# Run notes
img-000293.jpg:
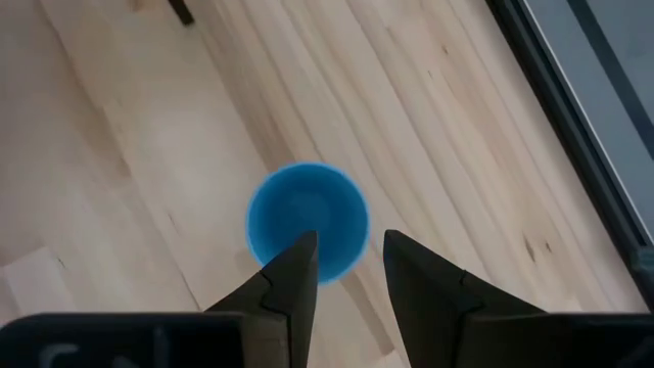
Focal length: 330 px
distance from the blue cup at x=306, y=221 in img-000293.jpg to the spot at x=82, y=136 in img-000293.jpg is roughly 217 mm
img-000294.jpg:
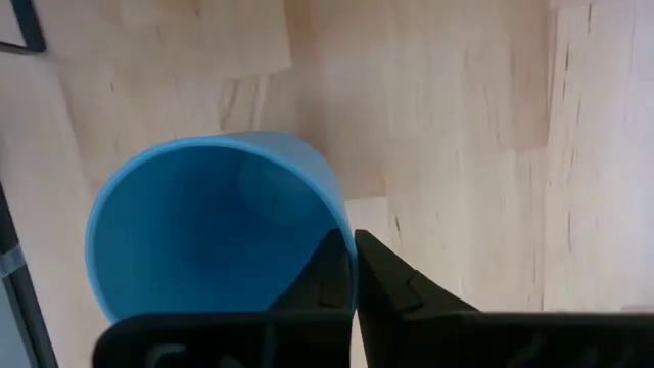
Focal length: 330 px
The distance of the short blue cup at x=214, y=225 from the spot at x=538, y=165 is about 180 mm.
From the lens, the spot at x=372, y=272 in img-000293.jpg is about 314 mm away.
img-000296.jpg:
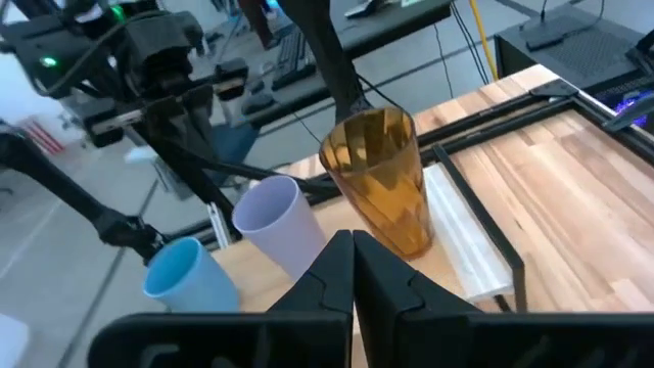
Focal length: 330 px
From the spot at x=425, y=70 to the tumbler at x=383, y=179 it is 2371 mm.
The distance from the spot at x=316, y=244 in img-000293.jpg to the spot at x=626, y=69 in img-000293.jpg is 427 mm.
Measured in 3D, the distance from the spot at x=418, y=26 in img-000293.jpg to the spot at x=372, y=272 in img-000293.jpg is 249 mm.
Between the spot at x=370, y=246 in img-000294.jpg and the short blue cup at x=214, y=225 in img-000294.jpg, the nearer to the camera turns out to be the spot at x=370, y=246 in img-000294.jpg.
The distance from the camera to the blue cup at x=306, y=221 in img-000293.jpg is 310 mm.
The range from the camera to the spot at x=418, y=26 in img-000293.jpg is 333 mm.
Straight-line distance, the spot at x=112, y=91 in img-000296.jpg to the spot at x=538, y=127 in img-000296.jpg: 695 mm.
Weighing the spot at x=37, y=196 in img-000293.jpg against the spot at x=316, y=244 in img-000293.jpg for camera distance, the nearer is the spot at x=316, y=244 in img-000293.jpg.
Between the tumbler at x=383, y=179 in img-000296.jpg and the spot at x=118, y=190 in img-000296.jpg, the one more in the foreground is the tumbler at x=383, y=179 in img-000296.jpg.
